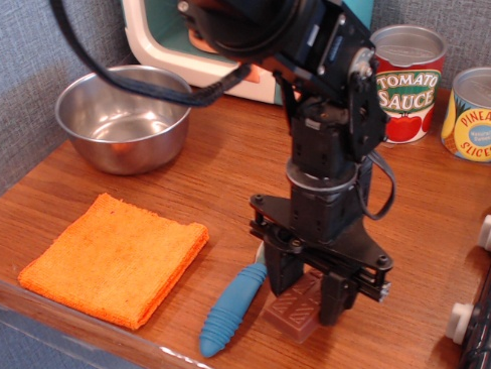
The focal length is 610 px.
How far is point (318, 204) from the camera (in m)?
0.347
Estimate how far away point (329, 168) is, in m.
0.329
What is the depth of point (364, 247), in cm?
36.2
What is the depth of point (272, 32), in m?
0.228
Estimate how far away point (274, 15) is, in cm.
22.4
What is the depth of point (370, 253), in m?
0.359
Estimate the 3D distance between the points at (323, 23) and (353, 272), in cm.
15.4
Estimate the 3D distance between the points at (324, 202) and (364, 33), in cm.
9.4
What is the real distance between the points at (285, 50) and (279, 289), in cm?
20.9
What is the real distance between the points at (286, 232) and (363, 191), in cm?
5.8
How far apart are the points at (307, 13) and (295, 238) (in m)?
0.186
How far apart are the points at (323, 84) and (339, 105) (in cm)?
5.7
